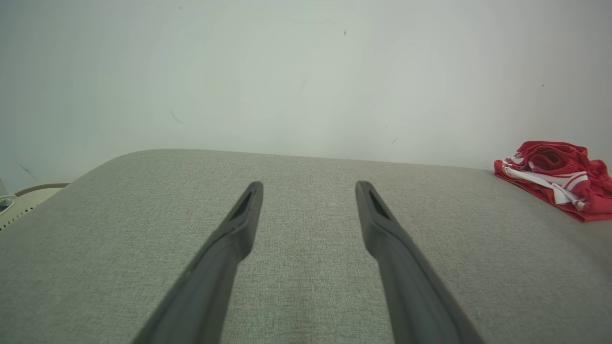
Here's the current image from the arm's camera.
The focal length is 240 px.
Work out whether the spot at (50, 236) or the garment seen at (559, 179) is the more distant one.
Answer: garment seen at (559, 179)
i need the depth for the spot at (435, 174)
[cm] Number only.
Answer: 43.0
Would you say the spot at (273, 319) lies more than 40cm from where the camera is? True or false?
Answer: False.
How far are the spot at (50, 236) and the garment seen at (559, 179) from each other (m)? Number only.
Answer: 0.690
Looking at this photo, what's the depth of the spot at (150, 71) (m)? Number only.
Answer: 0.500
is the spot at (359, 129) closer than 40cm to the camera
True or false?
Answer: False.
